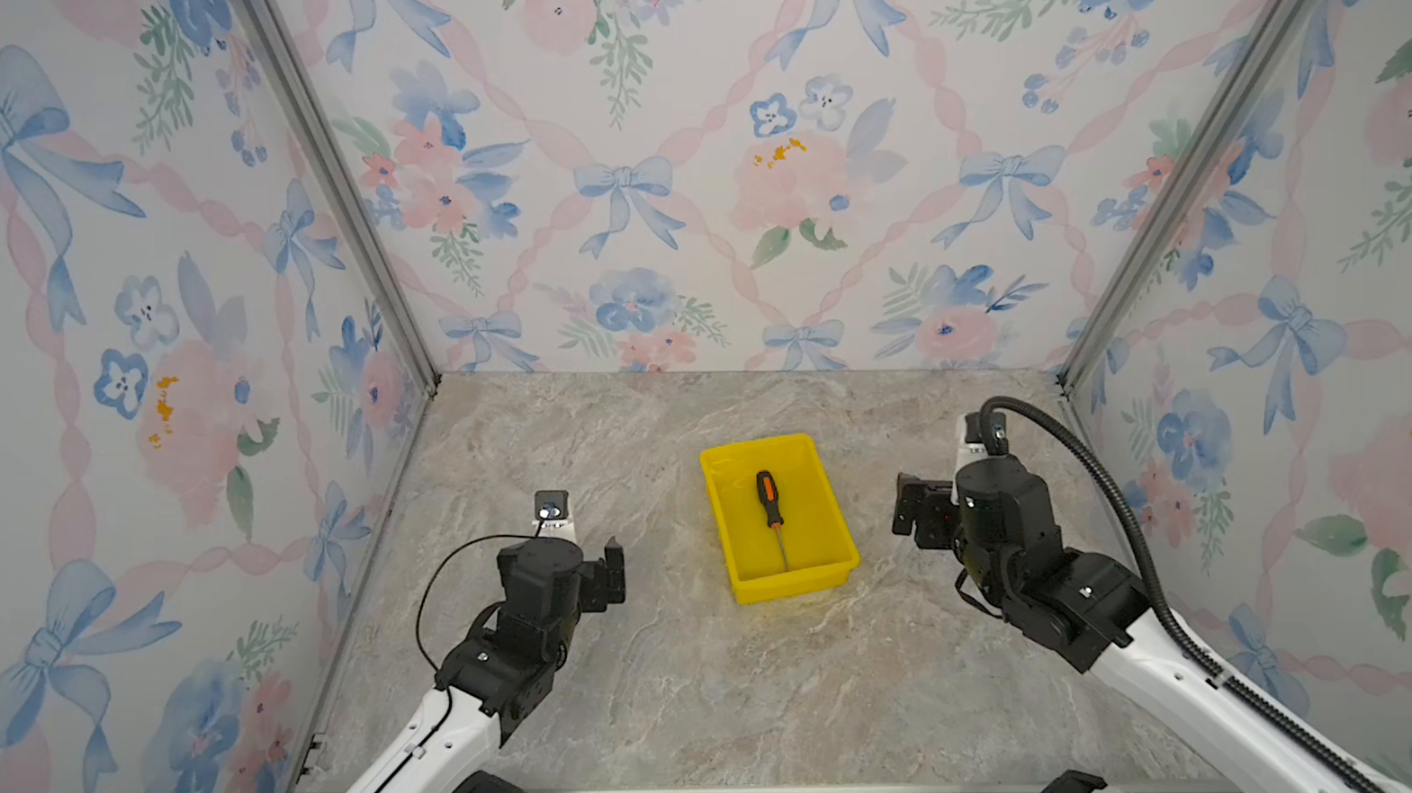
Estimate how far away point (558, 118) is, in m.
0.911
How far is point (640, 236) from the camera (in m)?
1.043
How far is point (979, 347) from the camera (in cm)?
121.8
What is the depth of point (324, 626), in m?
0.952
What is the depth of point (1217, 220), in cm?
90.8
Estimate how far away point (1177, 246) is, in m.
0.985
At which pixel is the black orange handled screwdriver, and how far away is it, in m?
(767, 487), 1.038 m
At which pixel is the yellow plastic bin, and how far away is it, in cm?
(821, 551), 99.9 cm
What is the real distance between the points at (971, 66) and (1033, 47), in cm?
7.5
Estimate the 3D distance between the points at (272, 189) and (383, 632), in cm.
60.0
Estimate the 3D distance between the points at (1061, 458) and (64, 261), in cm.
124.6
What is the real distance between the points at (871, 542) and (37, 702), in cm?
91.7
